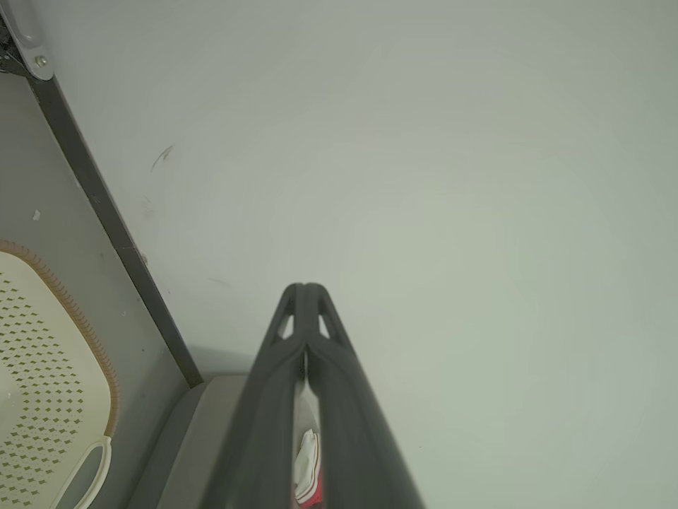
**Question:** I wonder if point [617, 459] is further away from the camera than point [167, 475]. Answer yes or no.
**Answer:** yes

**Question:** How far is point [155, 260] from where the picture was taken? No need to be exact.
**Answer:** 66 cm

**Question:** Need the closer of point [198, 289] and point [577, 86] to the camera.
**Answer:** point [577, 86]

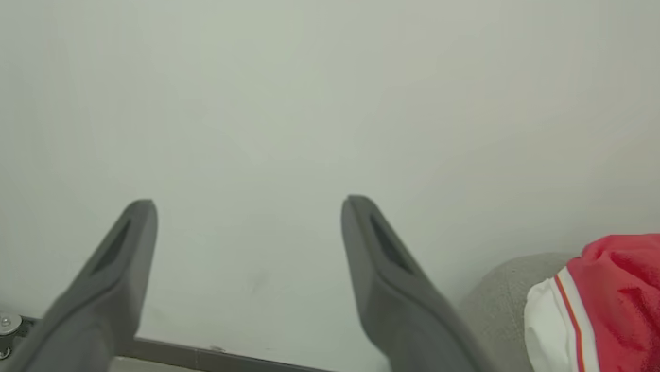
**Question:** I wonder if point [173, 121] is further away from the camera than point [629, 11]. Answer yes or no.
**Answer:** yes

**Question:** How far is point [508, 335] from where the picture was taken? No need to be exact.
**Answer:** 43 cm

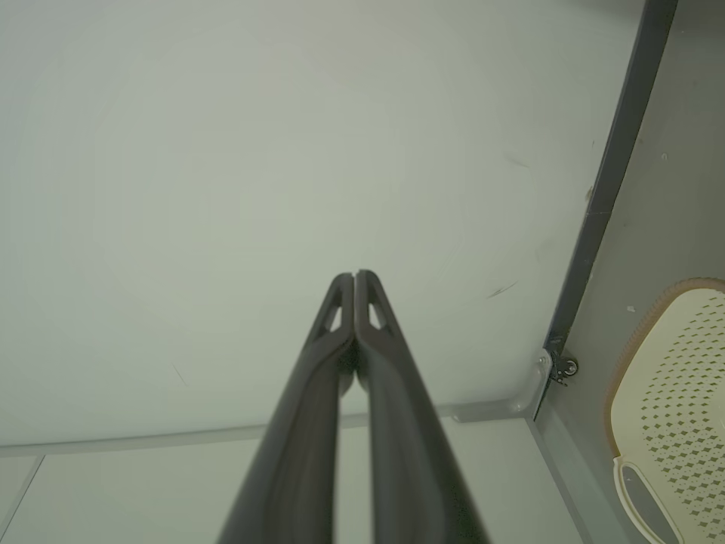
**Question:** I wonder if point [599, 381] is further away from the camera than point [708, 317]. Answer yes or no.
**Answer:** yes

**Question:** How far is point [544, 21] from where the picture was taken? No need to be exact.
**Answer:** 48 cm

